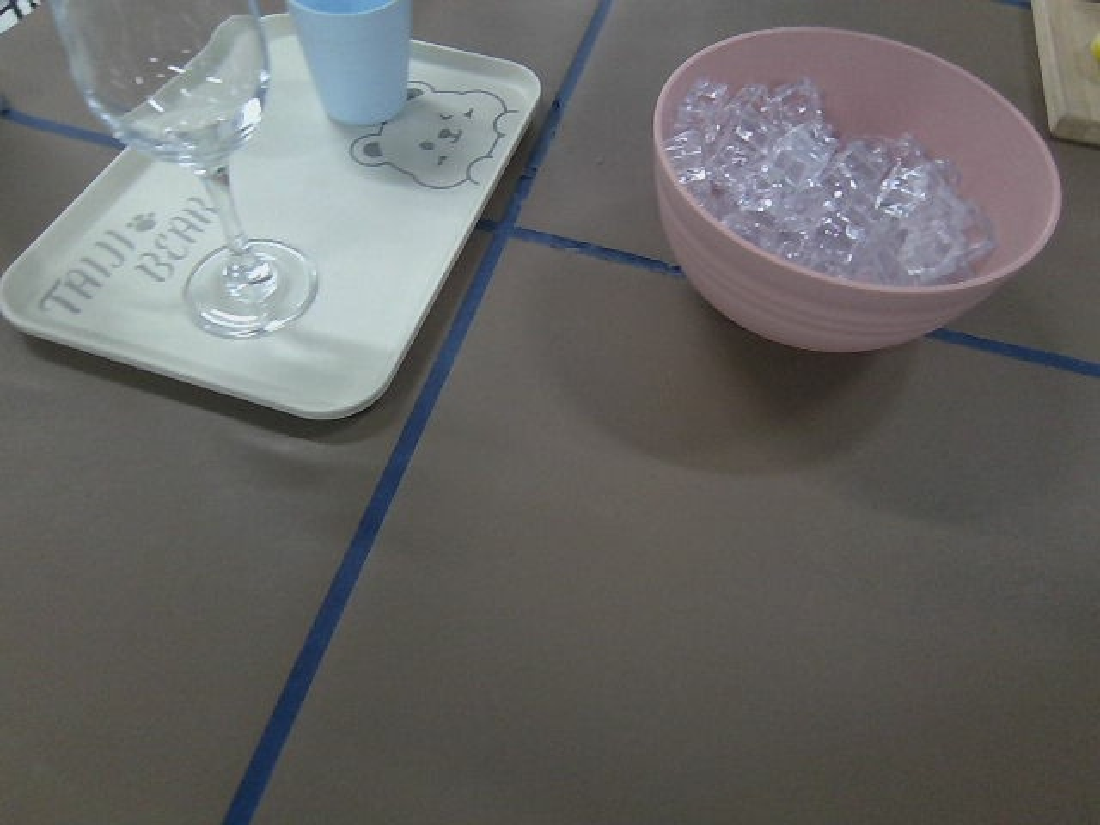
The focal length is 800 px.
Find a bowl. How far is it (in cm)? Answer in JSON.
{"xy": [884, 86], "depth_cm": 46.4}
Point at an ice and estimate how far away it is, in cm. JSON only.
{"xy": [872, 210], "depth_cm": 42.1}
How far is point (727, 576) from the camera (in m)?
0.367
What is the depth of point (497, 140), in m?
0.526
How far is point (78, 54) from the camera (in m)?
0.306
